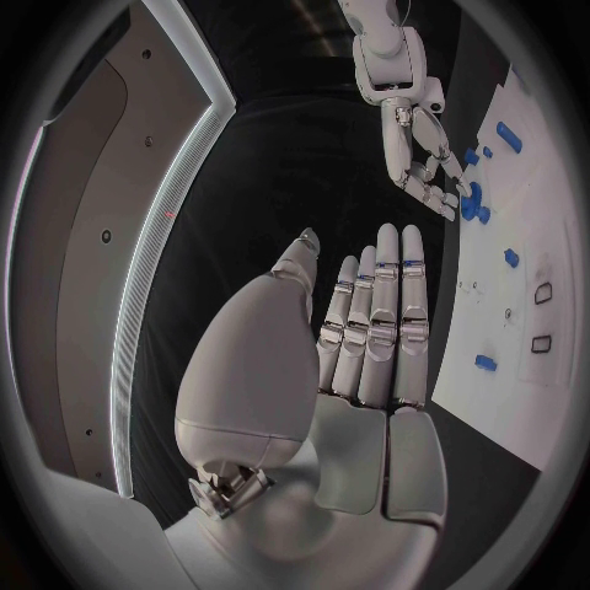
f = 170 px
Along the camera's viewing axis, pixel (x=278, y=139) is 79 cm out.
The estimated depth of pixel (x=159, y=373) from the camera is 71 cm.
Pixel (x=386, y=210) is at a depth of 55 cm.
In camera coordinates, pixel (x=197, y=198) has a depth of 90 cm.
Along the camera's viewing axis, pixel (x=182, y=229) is 88 cm out.
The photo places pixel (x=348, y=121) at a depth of 69 cm.
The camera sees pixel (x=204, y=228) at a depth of 80 cm.
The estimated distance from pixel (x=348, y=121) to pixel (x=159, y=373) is 153 cm.
